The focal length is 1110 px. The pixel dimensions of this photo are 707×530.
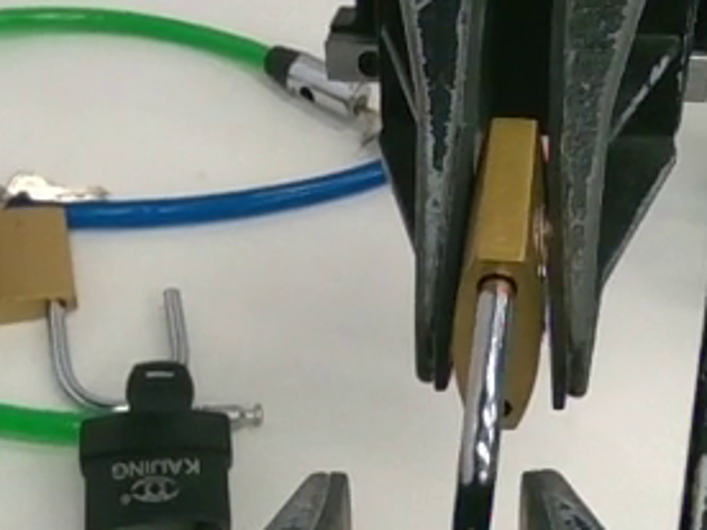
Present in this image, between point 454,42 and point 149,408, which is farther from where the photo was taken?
point 149,408

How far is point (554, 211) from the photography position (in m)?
0.165

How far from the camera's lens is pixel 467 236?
0.161m

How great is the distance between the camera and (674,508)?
0.443 metres

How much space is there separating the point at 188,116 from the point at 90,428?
0.214 m

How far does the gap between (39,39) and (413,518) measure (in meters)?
0.348

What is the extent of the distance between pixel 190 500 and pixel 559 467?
15.3 centimetres

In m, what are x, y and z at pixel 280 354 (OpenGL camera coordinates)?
(-0.031, -0.040, -0.487)

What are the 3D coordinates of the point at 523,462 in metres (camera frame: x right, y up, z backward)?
(0.072, -0.083, -0.454)

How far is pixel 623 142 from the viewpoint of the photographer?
20.6cm

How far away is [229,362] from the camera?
48.3 cm

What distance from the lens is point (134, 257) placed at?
0.520m

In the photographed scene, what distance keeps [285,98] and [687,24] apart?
409 millimetres

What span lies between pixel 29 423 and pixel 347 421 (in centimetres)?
12.7

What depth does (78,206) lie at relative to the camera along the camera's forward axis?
1.725 feet

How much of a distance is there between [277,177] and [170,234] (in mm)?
63

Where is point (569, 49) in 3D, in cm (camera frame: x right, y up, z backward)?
(3.3, 3.2, -16.8)

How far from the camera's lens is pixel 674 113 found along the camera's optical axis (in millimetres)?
215

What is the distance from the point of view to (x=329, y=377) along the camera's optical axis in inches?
18.89
